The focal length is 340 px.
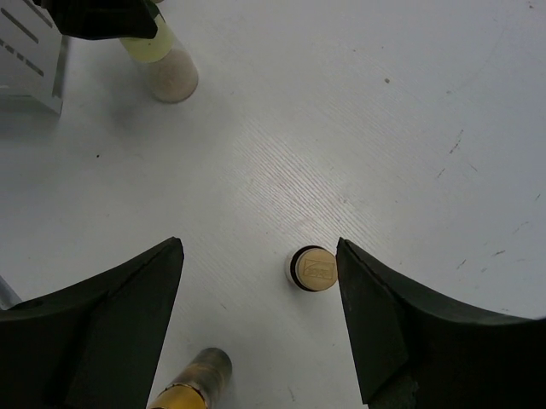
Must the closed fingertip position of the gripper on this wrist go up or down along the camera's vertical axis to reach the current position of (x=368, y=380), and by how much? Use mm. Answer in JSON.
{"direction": "down", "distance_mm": 38}

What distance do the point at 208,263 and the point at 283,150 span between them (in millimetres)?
155

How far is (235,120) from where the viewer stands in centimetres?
39.9

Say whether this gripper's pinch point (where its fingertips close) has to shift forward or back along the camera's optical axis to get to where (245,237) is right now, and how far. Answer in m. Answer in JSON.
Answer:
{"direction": "forward", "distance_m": 0.226}

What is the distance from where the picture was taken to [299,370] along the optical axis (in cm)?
35.0

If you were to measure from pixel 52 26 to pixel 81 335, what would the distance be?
1.494 feet

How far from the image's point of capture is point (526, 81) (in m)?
0.392

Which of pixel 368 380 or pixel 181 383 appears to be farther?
pixel 181 383

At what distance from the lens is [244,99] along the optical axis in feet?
1.322

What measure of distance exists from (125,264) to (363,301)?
8.0 centimetres

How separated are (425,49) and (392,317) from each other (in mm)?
419

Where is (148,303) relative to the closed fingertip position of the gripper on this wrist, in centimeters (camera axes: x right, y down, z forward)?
(-3.6, 1.5, -3.8)

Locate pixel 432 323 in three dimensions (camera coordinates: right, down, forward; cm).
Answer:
(3.1, 2.2, 6.5)

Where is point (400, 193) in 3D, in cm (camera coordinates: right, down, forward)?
(14.4, -1.8, 37.6)

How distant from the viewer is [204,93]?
406mm

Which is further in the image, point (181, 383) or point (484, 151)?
point (484, 151)

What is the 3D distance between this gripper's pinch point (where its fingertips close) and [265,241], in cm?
22.5

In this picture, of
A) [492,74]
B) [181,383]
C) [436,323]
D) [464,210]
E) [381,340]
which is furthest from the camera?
[492,74]

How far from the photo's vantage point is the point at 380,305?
95mm

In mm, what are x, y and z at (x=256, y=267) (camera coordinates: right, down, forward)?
(-19, 63, 369)

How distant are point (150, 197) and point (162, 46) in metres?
0.162

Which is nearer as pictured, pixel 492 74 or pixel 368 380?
pixel 368 380

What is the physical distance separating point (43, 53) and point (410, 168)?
0.439 metres

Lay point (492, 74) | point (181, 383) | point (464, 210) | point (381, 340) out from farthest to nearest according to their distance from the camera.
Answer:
point (492, 74)
point (464, 210)
point (181, 383)
point (381, 340)

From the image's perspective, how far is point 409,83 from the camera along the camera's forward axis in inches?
15.66

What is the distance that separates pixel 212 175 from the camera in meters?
0.388

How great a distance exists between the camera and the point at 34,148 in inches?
15.86
